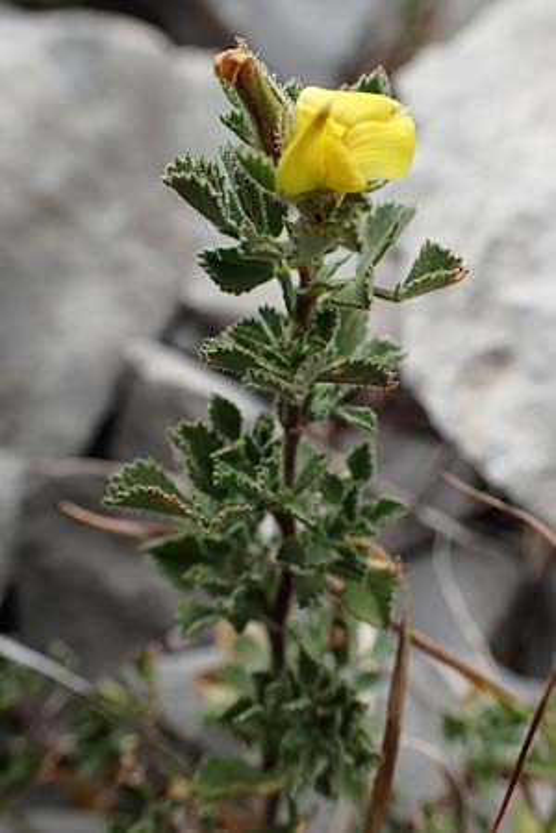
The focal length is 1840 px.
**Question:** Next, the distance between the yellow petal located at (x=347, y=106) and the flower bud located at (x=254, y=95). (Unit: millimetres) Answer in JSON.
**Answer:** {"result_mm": 12}

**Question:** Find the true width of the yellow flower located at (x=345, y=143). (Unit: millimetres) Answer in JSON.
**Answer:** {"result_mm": 10}

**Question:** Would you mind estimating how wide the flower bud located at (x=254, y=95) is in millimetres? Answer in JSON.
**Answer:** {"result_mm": 4}

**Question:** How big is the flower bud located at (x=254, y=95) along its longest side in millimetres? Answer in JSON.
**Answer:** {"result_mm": 12}

